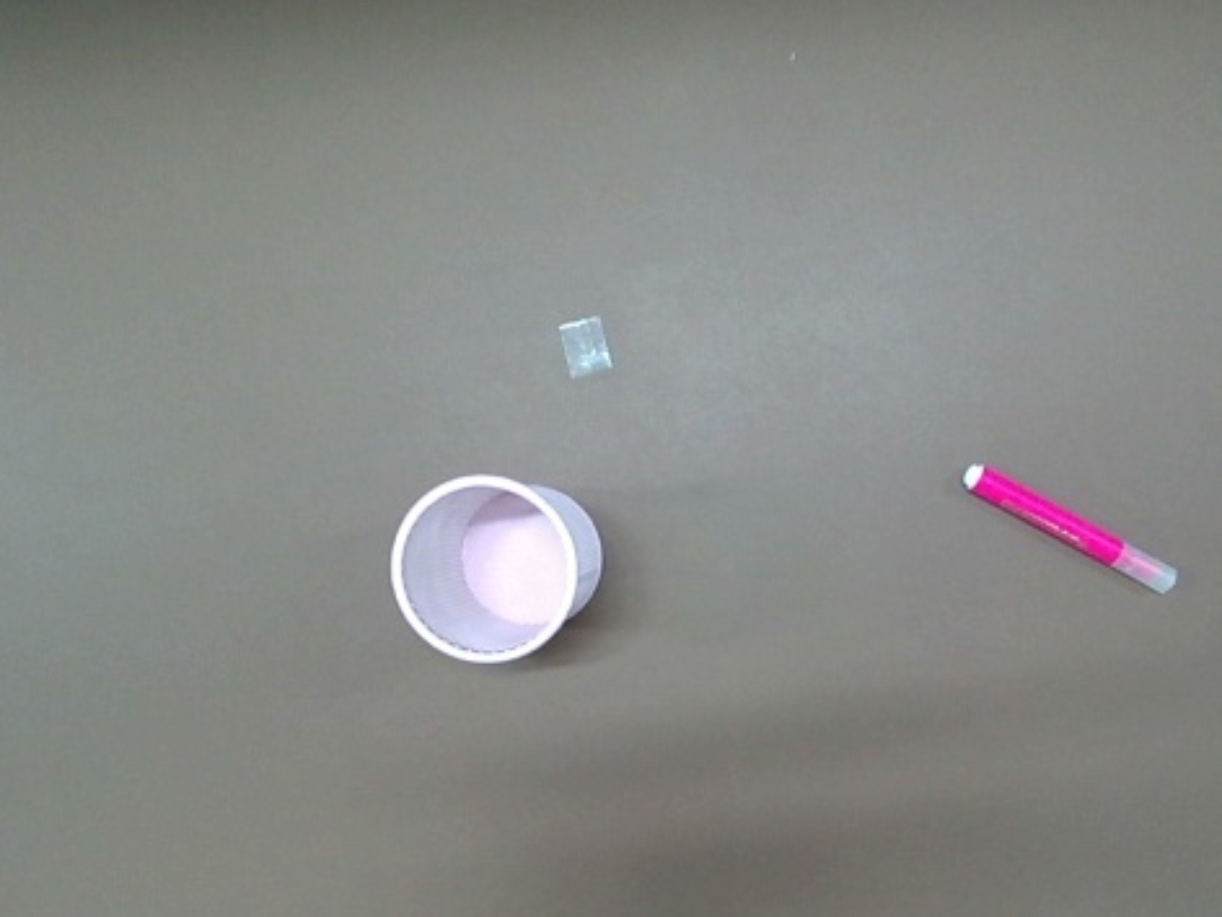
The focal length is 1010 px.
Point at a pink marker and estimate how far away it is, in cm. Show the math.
Location: (982, 483)
Edges: (967, 473), (1173, 583)
Span in pixels = √((1173 - 967)² + (583 - 473)²) = 234 px
Real span ≈ 13.3 cm
Distance = focal length · real span / span in pixels = 1010 · 13.3 / 234 = 57.4 cm
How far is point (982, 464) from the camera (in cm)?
56.6
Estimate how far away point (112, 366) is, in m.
0.570
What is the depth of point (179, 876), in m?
0.606
